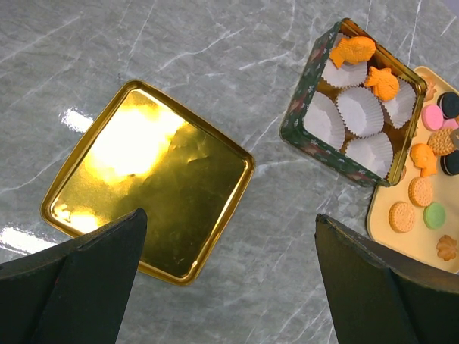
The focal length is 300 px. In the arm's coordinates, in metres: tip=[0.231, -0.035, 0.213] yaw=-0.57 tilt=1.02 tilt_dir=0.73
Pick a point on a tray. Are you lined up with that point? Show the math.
Tray: pixel (148, 154)
Spot straight below the gripper: (165, 211)
Gap right in the picture ≈ -0.021 m
Gap up in the picture ≈ 0.063 m
Picture right, in the arm's axes = (cos(yaw), sin(yaw)) = (cos(-0.57), sin(-0.57)) = (0.842, -0.540)
Picture up, in the arm's axes = (-sin(yaw), cos(yaw)) = (0.540, 0.842)
Move = gap right · picture right + gap up · picture up = -0.021 · (0.842, -0.540) + 0.063 · (0.540, 0.842) = (0.016, 0.064) m
Goal = tip + move = (0.231, -0.035) + (0.016, 0.064) = (0.247, 0.029) m
Distance to move = √(0.016² + 0.064²) = 0.066 m
Lined up (within 0.02 m)? 0.066 ≥ 0.02, so no
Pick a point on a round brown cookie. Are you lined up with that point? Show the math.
Round brown cookie: pixel (419, 186)
Spot straight below the gripper: (165, 211)
Gap right in the picture ≈ 0.393 m
Gap up in the picture ≈ 0.043 m
Picture right, in the arm's axes = (cos(yaw), sin(yaw)) = (cos(-0.57), sin(-0.57)) = (0.842, -0.540)
Picture up, in the arm's axes = (-sin(yaw), cos(yaw)) = (0.540, 0.842)
Move = gap right · picture right + gap up · picture up = 0.393 · (0.842, -0.540) + 0.043 · (0.540, 0.842) = (0.354, -0.176) m
Goal = tip + move = (0.231, -0.035) + (0.354, -0.176) = (0.585, -0.211) m
Distance to move = √(0.354² + (-0.176)²) = 0.395 m
Lined up (within 0.02 m)? 0.395 ≥ 0.02, so no
